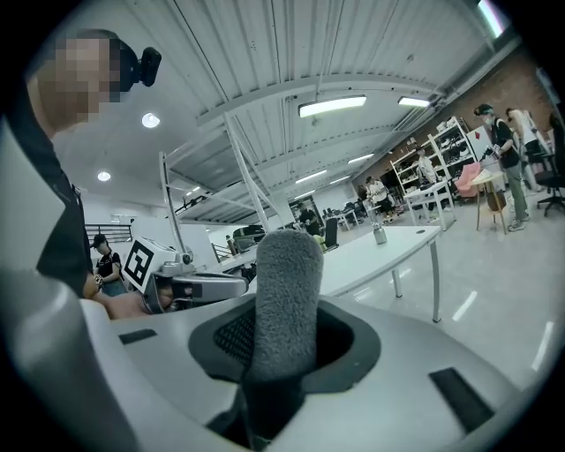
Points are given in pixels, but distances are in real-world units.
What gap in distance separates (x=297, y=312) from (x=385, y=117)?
485.2 cm

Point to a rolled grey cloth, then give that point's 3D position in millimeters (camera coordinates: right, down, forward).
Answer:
(285, 297), at (0, 40, 72)

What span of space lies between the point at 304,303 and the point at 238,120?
245.4cm

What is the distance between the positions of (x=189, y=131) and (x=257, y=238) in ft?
5.790

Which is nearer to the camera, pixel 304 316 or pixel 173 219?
pixel 304 316

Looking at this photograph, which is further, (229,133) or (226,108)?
(226,108)

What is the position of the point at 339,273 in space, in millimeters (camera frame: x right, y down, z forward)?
(300, 255, 683)

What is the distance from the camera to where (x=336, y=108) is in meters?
1.603

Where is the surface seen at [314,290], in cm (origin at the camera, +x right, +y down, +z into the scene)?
(1.8, 3.9, 7.6)

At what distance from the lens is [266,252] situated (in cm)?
8.3

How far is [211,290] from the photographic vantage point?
15.9 centimetres

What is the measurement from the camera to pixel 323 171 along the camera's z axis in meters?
4.579

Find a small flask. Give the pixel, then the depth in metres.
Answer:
[379,234], 0.762 metres

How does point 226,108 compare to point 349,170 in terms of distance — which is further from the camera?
point 349,170

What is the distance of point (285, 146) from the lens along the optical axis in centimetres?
287.7

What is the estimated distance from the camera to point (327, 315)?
0.070 meters

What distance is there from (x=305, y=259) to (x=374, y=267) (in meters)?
0.653

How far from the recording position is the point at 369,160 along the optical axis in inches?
191.62

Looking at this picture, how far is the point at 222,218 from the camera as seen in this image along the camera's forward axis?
4.311 ft
